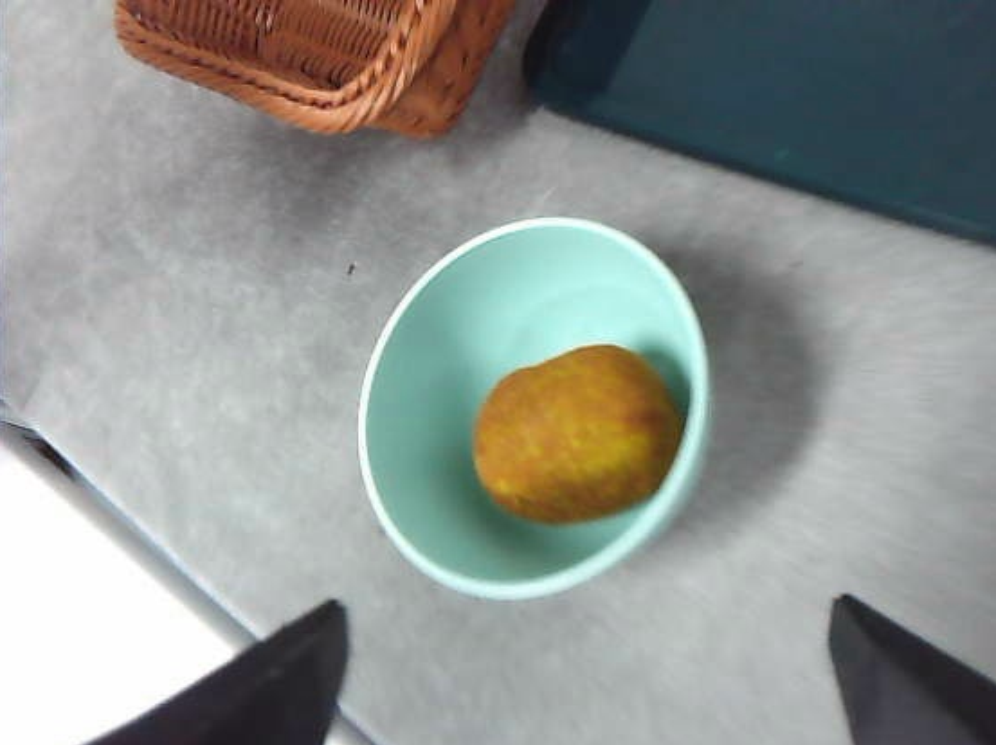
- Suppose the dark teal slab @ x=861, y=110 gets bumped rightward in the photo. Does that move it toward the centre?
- No
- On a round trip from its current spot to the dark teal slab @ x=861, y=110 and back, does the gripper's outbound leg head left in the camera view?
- No
